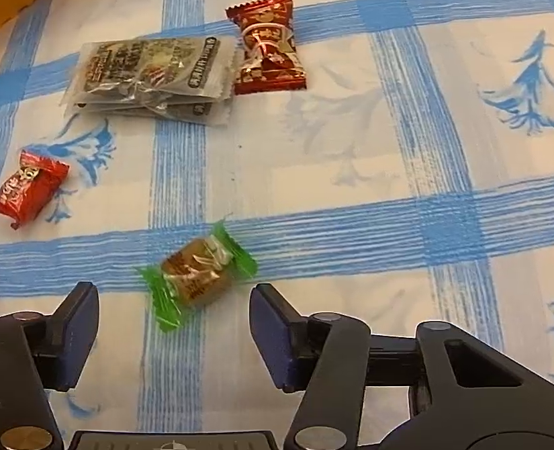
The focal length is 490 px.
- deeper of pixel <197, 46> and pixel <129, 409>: Pixel <197, 46>
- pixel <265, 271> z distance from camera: 7.7 inches
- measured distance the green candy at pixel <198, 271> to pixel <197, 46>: 4.3 inches
